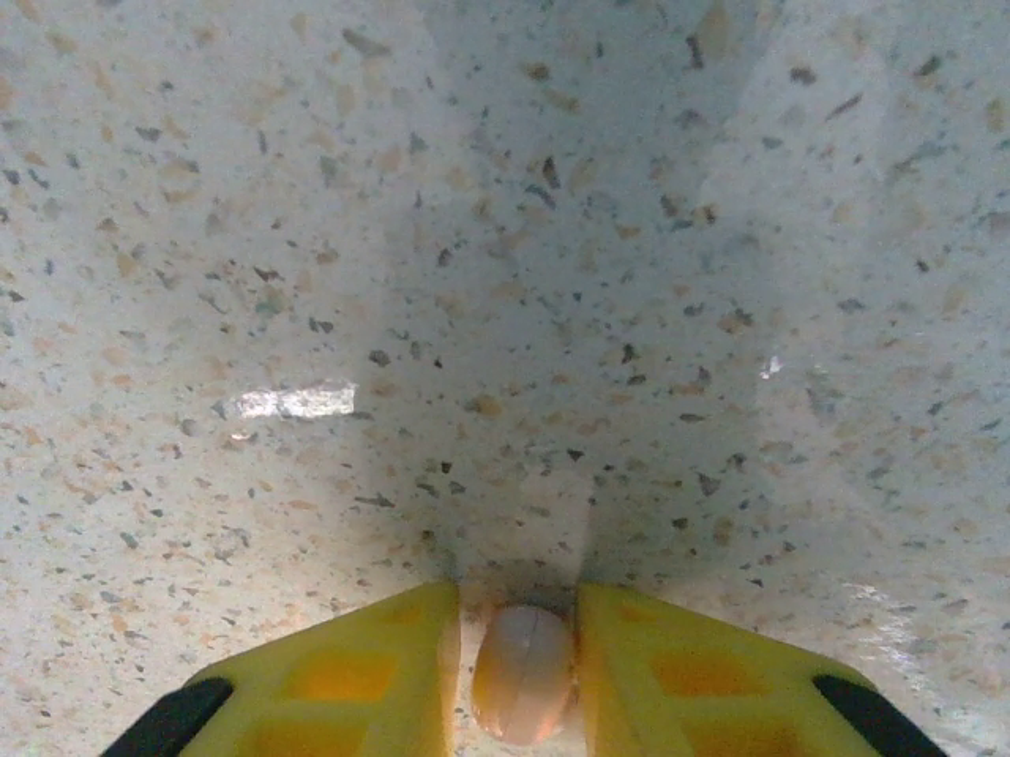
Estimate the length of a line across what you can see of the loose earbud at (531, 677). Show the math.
Physical size ≈ 1.4 cm
Opposite edges: (475, 666), (571, 685)
Size in pixels = sqrt((571 - 475)^2 + (685 - 666)^2) = 98 px
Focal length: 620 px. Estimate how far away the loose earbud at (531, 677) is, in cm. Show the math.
Depth = focal length * physical size / size in pixels = 620 * 1.4 / 98 = 8.9 cm
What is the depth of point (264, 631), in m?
0.102
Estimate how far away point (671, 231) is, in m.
0.063
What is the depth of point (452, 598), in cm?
8.5
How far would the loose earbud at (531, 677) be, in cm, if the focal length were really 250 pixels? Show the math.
Depth = focal length * physical size / size in pixels = 250 * 1.4 / 98 = 3.6 cm
